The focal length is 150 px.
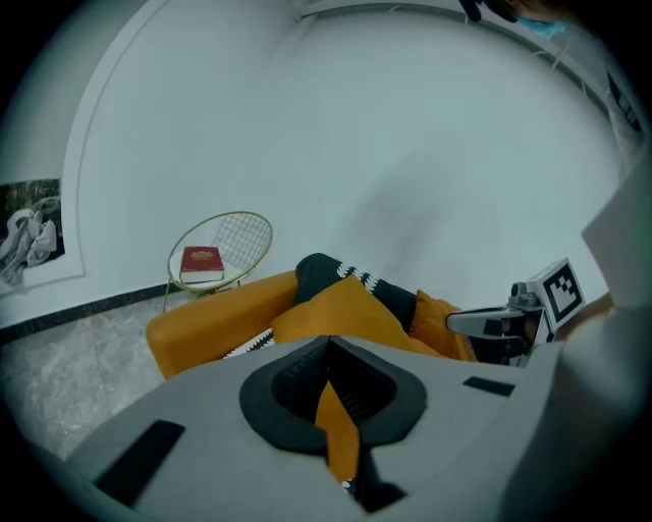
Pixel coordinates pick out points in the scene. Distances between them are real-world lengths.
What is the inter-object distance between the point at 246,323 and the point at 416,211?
74.4 cm

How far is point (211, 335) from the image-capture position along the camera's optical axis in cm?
32.2

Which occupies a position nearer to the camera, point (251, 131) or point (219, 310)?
point (219, 310)

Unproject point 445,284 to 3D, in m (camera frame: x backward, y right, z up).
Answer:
(-0.544, 0.492, -0.107)

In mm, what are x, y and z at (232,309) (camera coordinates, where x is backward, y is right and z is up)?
(-393, -272, -145)

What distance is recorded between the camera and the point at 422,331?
42.8 centimetres

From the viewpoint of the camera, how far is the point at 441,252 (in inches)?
21.25

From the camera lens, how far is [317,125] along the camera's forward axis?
0.66 meters

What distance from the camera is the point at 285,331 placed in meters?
0.43

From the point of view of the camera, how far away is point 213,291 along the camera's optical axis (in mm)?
500

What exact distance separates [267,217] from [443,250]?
89.7 cm

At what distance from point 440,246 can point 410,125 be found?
0.54 m

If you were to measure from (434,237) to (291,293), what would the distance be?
0.63 meters

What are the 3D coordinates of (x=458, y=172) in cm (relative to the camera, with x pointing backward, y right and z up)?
(-46.3, 53.5, 35.1)

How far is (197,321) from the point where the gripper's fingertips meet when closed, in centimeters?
39.4

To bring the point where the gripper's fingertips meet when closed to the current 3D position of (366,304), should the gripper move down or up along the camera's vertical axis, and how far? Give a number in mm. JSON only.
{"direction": "down", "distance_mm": 88}

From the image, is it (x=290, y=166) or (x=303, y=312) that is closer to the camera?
(x=303, y=312)

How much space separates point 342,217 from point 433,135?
0.56 metres

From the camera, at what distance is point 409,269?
0.60m

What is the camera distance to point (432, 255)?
1.825 feet

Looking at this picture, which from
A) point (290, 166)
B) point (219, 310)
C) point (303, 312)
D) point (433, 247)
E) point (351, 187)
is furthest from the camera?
point (290, 166)

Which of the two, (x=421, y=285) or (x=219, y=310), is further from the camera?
(x=421, y=285)

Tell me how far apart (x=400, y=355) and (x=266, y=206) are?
93.7 centimetres

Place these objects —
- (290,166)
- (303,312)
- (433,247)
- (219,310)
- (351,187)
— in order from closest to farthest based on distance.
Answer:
(219,310) < (303,312) < (433,247) < (351,187) < (290,166)

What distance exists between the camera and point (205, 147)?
64.3cm

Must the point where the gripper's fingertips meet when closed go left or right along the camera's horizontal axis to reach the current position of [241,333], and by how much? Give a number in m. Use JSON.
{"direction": "left", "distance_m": 0.278}

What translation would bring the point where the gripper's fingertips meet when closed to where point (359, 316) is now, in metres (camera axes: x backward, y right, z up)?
(-0.303, 0.082, -0.108)
